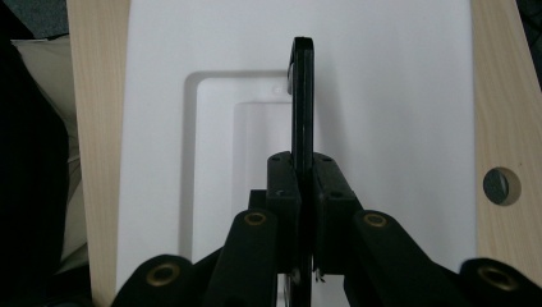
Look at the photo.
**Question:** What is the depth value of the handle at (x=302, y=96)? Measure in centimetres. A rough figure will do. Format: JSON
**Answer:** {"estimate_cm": 9}

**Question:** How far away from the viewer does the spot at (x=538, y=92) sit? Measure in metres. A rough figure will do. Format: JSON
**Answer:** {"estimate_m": 0.37}

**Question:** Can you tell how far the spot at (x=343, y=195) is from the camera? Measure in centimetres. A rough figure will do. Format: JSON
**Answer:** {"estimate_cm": 8}

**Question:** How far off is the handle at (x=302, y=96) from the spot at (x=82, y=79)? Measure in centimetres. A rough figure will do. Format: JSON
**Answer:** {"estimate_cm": 37}

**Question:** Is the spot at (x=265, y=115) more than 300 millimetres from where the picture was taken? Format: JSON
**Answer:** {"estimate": false}

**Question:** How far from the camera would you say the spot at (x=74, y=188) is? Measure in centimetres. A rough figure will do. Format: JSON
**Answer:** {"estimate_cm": 42}

